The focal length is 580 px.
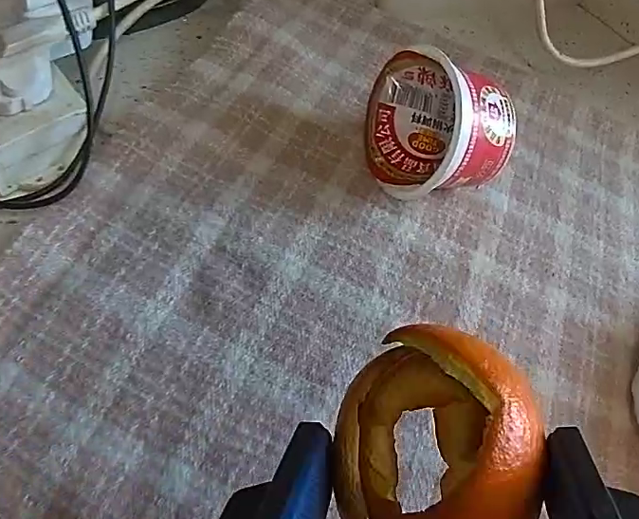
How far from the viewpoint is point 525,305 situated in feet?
0.83

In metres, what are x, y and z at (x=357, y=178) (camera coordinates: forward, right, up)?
(0.283, 0.018, 0.039)

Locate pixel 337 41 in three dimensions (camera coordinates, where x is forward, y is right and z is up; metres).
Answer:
(0.356, 0.008, 0.139)

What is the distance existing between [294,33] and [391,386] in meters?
0.29

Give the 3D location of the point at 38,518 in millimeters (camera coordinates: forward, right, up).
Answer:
(161, -95, -80)

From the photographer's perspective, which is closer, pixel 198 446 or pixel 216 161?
pixel 198 446

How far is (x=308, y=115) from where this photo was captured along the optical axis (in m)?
0.30

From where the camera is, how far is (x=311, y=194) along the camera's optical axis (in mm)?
271

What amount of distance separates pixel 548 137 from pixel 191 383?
0.855 ft

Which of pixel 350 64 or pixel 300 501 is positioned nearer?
pixel 300 501

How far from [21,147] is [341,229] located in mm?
155

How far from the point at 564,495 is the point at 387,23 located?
1.174 ft

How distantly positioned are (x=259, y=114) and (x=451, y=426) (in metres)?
0.23

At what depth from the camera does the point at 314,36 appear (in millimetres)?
352

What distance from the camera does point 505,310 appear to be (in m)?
0.25

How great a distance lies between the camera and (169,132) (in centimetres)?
27.8

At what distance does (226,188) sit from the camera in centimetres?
26.3

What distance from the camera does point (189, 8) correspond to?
0.37 metres

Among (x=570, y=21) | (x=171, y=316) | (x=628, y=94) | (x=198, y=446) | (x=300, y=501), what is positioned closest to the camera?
(x=300, y=501)

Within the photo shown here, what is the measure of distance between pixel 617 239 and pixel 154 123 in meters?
0.25

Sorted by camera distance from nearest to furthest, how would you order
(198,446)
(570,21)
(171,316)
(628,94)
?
(198,446)
(171,316)
(628,94)
(570,21)

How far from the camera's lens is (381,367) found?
12.1cm

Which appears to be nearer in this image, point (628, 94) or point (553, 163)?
point (553, 163)
